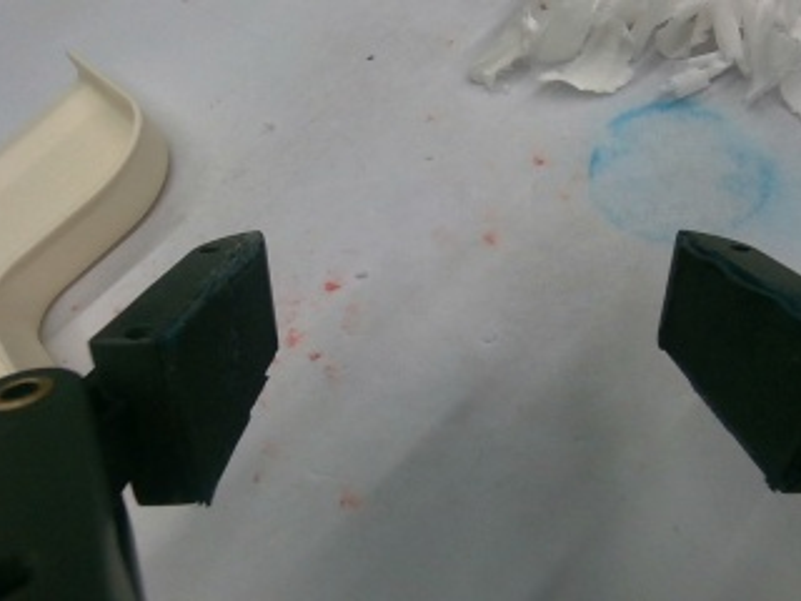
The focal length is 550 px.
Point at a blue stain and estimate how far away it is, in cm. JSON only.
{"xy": [682, 176], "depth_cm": 14.2}
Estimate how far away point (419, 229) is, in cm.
15.4
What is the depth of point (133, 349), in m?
0.069
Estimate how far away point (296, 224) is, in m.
0.167
